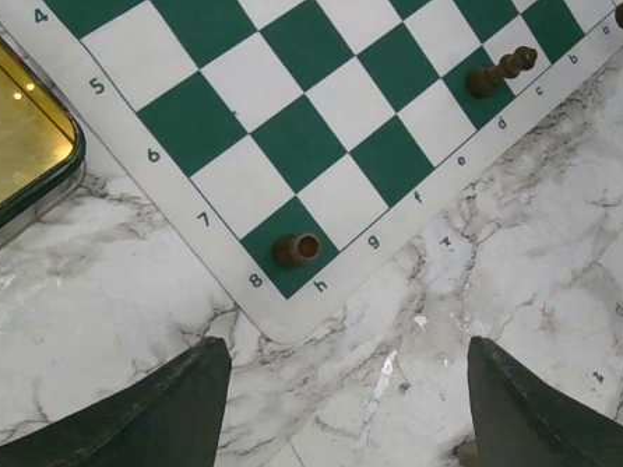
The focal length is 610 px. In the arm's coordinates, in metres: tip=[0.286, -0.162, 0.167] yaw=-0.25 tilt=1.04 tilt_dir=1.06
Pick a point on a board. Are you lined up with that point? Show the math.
Board: at (260, 56)
Spot straight below the gripper: (229, 346)
Gap right in the image ≈ 0.010 m
Gap up in the image ≈ 0.142 m
Image right, in the arm's axes = (cos(yaw), sin(yaw)) = (cos(-0.25), sin(-0.25)) = (0.969, -0.247)
Image up, in the arm's axes = (-sin(yaw), cos(yaw)) = (0.247, 0.969)
Move = gap right × image right + gap up × image up = 0.010 × (0.969, -0.247) + 0.142 × (0.247, 0.969) = (0.045, 0.135) m
Goal = tip + move = (0.286, -0.162) + (0.045, 0.135) = (0.331, -0.027) m
Distance to move = √(0.045² + 0.135²) = 0.142 m
Lined up (within 0.02 m)? 0.142 ≥ 0.02, so no
